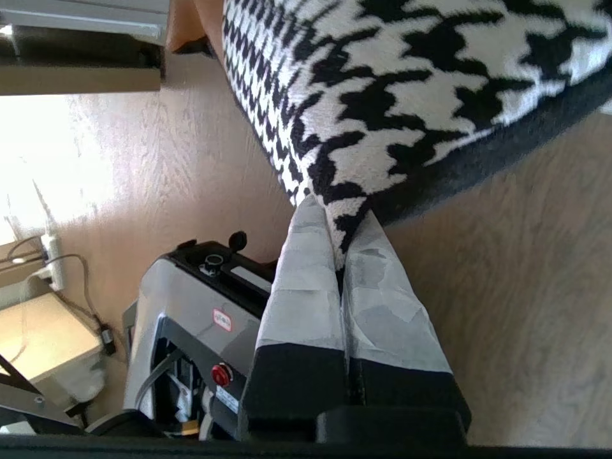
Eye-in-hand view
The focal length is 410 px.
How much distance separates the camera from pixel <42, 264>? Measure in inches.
59 inches from the camera.

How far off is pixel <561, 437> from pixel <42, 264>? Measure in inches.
The distance is about 65 inches.

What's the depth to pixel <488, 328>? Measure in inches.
22 inches from the camera.

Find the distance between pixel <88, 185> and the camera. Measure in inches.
Somewhere near 46 inches.

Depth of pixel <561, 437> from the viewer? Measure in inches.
The depth is 21 inches.

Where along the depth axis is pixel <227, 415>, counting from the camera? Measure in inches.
It's 24 inches away.

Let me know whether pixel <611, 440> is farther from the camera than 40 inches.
No.

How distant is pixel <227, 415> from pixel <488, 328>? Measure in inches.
I'd say 15 inches.

